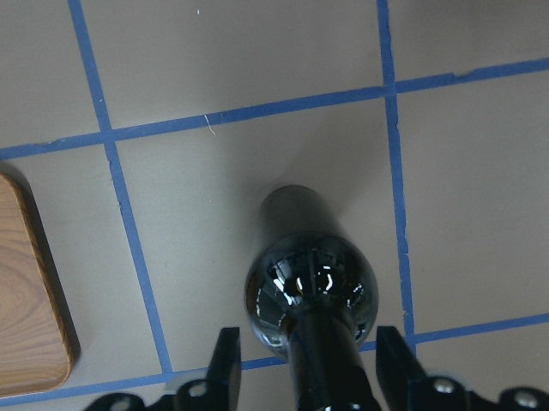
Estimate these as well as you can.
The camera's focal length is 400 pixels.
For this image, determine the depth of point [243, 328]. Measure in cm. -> It's about 38.4 centimeters away.
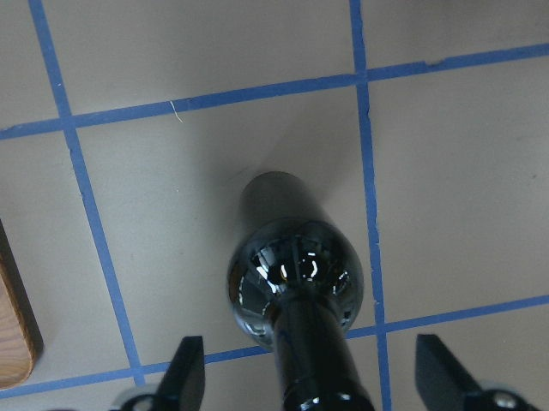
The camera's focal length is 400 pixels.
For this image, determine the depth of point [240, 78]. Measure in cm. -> It's about 31.9 centimeters away.
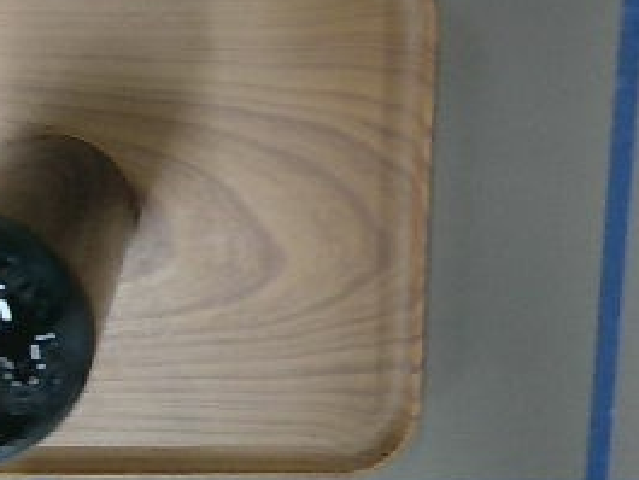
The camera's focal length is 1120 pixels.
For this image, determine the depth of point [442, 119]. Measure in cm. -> It's about 46.7 centimeters away.
